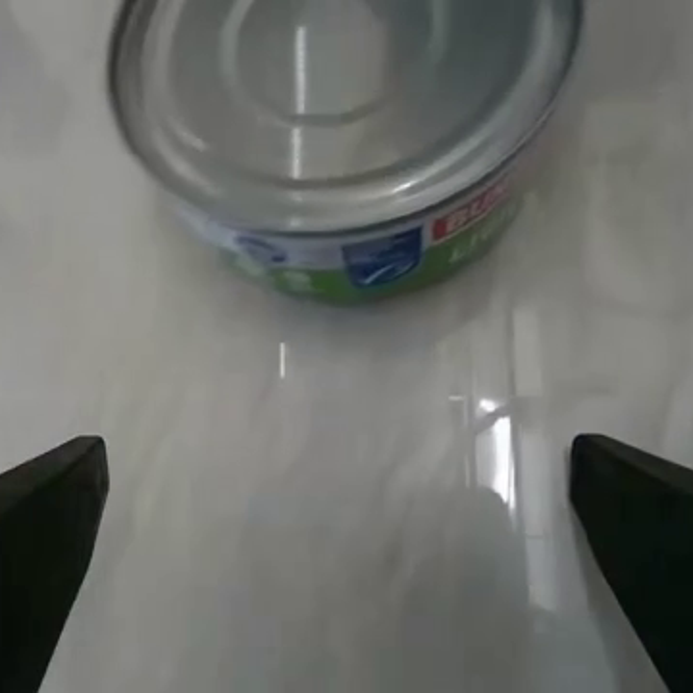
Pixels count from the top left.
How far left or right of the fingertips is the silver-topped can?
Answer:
Left: 0.004 m
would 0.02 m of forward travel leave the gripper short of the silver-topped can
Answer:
Nope
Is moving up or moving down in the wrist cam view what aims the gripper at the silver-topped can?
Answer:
Up
